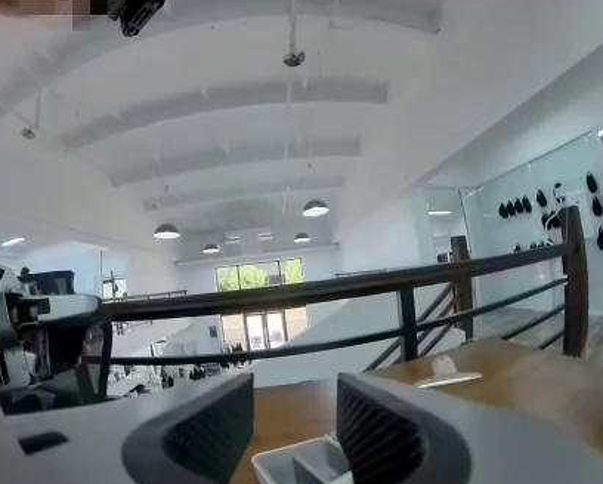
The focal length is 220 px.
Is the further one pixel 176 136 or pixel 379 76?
pixel 176 136

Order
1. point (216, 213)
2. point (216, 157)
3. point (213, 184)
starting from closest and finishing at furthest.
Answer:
point (216, 157) → point (213, 184) → point (216, 213)

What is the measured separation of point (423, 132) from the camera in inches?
103.61

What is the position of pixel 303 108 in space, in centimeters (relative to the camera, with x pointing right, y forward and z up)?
(4.9, 345.8, 222.0)

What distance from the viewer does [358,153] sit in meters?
4.673

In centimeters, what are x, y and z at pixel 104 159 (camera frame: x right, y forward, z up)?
(-386.5, 340.9, 173.1)

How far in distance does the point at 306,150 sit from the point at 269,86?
1727 mm

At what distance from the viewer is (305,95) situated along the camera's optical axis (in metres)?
3.152

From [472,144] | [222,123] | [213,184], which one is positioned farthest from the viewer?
[213,184]

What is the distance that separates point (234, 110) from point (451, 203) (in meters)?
4.302

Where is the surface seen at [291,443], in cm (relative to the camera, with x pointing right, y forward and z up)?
(-1.5, 32.1, -37.4)

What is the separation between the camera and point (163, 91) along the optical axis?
2577 mm

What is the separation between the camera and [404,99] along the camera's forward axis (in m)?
2.886

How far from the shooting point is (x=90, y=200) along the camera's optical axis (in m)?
3.605

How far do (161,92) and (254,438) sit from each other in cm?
391.7

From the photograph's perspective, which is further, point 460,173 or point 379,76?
point 460,173

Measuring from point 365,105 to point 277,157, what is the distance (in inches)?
79.22

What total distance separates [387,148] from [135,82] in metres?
3.973

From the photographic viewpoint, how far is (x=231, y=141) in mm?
4045

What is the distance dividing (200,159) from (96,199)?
2.483 meters

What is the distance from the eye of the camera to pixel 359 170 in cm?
493.7

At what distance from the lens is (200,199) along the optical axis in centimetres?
535.5
